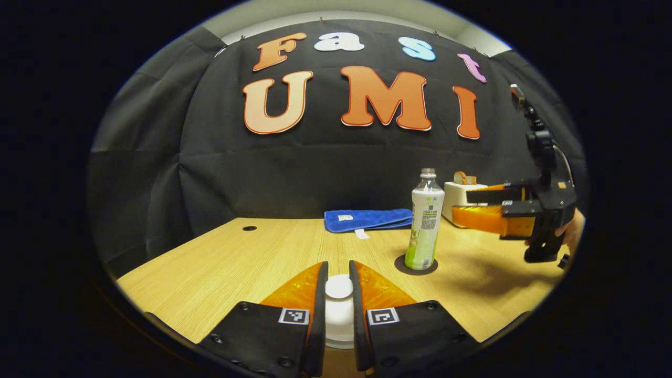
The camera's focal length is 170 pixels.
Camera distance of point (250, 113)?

57.8 centimeters

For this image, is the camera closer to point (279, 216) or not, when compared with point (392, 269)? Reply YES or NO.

NO

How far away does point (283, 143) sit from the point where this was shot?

61.8 centimeters

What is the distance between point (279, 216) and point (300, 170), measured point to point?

25.2 centimeters

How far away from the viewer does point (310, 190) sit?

67.9 centimeters

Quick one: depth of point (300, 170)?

65.3 centimeters

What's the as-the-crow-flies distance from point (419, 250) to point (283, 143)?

61.4 centimeters

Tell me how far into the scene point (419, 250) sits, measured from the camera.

28.5 centimeters

